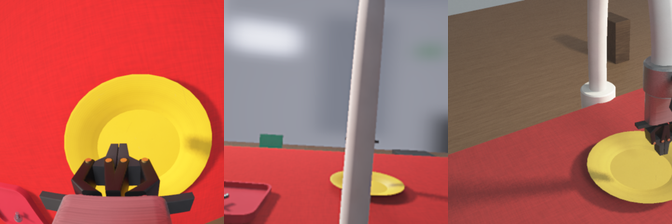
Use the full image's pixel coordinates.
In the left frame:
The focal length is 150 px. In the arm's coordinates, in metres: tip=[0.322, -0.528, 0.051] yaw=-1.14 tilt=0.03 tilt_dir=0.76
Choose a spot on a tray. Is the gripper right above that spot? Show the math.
Tray: pixel (11, 202)
Going straight down, the gripper lands at: (122, 131)
Error right in the image ~ -0.284 m
Error up in the image ~ -0.195 m
Image right, in the arm's axes = (cos(yaw), sin(yaw)) = (cos(-1.14), sin(-1.14)) = (0.418, -0.909)
Image up, in the arm's axes = (-sin(yaw), cos(yaw)) = (0.909, 0.418)
Move = error right * image right + error up * image up = -0.284 * (0.418, -0.909) + (-0.195) * (0.909, 0.418) = (-0.296, 0.177) m
Goal = tip + move = (0.322, -0.528) + (-0.296, 0.177) = (0.026, -0.351) m
Length of the move = sqrt((-0.296)**2 + 0.177**2) = 0.345 m
Lined up (within 0.02 m)? 0.345 >= 0.02, so no
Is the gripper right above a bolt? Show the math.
Bolt: pixel (18, 217)
Going straight down, the gripper lands at: (122, 131)
Error right in the image ~ -0.271 m
Error up in the image ~ -0.232 m
Image right, in the arm's axes = (cos(yaw), sin(yaw)) = (cos(-1.14), sin(-1.14)) = (0.418, -0.909)
Image up, in the arm's axes = (-sin(yaw), cos(yaw)) = (0.909, 0.418)
Move = error right * image right + error up * image up = -0.271 * (0.418, -0.909) + (-0.232) * (0.909, 0.418) = (-0.324, 0.149) m
Goal = tip + move = (0.322, -0.528) + (-0.324, 0.149) = (-0.002, -0.379) m
Length of the move = sqrt((-0.324)**2 + 0.149**2) = 0.357 m
Lined up (within 0.02 m)? 0.357 >= 0.02, so no
